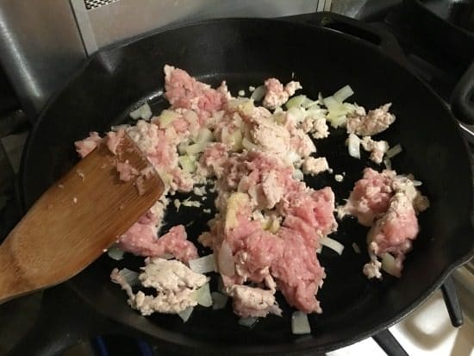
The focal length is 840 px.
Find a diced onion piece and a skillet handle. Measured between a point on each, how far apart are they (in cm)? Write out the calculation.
Diced onion piece: pixel (226, 260), depth: about 52.3 cm
Skillet handle: pixel (355, 32), depth: about 63.0 cm
Difference in the image plane: about 18.8 cm
Depth difference = 63.0 - 52.3 = 10.7 cm
Distance = sqrt(difference in the image plane^2 + depth difference^2) = sqrt(18.8^2 + 10.7^2) = 21.6 cm
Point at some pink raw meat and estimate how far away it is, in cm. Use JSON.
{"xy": [156, 245], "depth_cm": 53.4}
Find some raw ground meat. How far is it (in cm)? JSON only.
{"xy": [253, 195], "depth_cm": 54.9}
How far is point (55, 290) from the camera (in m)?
0.492
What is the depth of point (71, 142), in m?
0.583
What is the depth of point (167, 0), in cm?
58.9
